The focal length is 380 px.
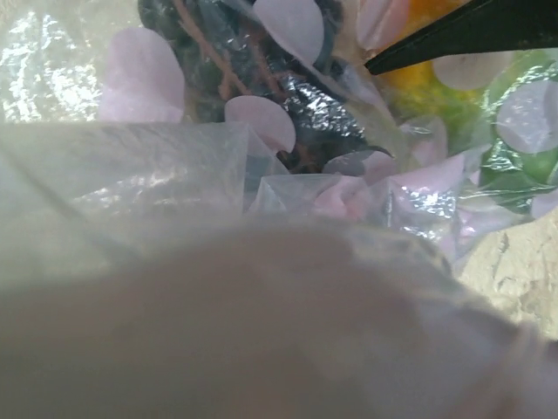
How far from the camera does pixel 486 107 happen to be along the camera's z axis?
5.52 inches

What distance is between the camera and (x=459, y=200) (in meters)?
0.147

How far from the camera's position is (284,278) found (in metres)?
0.145

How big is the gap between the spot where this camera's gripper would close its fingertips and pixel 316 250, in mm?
24

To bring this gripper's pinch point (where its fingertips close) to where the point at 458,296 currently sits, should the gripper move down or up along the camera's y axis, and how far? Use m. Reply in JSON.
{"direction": "down", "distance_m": 0.019}

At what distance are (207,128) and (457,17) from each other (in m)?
0.081

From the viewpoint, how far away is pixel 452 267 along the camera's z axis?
0.618 ft

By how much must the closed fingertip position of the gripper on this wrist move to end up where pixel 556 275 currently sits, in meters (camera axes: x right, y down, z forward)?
(0.174, 0.014, 0.075)

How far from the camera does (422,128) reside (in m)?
0.143

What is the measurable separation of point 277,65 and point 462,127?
0.246 feet

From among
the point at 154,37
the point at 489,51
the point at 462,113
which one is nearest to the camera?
the point at 489,51

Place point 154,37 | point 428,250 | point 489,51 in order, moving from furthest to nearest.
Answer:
point 428,250 > point 154,37 > point 489,51

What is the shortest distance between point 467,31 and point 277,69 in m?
0.055

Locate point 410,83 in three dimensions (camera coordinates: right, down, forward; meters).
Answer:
(0.048, -0.046, 0.138)

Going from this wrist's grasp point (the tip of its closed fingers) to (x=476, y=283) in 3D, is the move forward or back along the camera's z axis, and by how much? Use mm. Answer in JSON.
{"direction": "forward", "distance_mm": 52}

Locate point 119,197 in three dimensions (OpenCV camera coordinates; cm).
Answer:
(-5.6, -0.4, 13.3)

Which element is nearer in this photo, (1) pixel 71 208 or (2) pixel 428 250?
(1) pixel 71 208

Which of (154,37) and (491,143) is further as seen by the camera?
(491,143)

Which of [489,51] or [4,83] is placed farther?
[4,83]

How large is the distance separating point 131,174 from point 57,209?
0.093 feet

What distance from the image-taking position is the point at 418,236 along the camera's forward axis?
0.507 feet

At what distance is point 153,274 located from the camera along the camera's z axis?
0.448ft

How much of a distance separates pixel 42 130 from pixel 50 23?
39 mm

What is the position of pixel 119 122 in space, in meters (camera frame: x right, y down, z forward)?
(-0.055, -0.030, 0.130)

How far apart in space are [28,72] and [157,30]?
5.2 centimetres

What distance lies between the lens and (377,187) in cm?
13.6

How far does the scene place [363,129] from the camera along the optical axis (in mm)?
135
